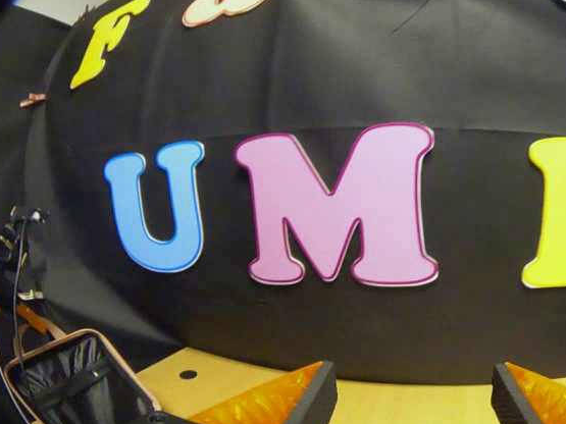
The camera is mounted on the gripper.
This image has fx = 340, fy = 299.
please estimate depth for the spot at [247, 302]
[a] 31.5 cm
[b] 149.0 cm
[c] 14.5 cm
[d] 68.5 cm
d
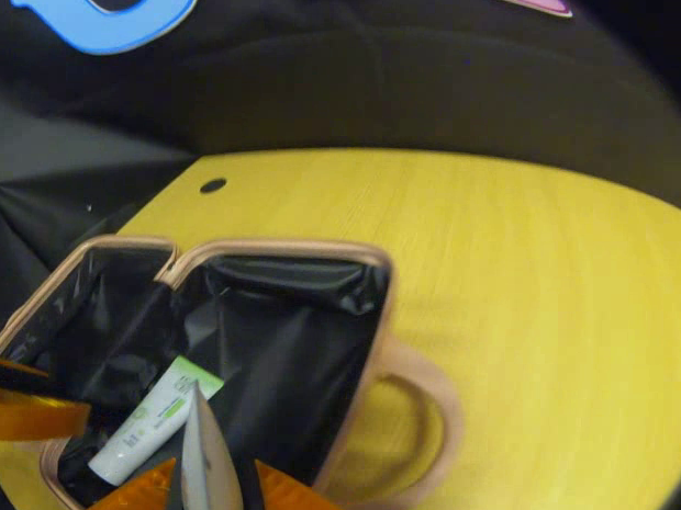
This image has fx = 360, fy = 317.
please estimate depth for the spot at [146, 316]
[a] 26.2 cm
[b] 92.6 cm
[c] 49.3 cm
a
